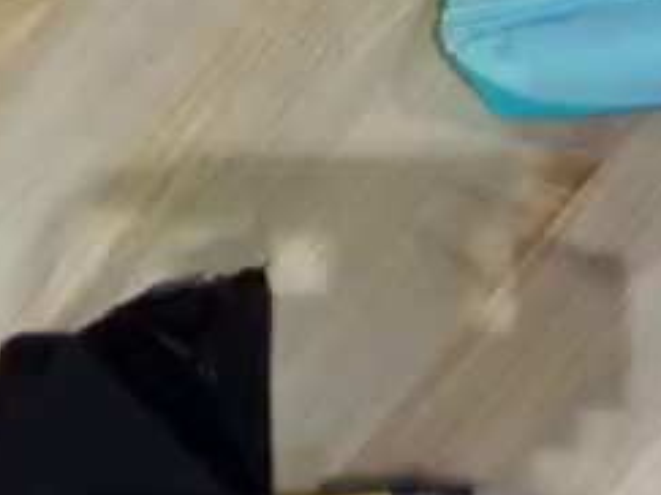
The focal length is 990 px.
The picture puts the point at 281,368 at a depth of 42.7 cm.
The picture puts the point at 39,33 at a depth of 43.0 cm.
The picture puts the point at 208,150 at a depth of 42.9 cm.
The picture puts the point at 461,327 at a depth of 42.7 cm.
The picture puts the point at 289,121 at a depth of 42.9 cm.
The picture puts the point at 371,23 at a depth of 42.9 cm.
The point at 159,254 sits 42.8 cm from the camera.
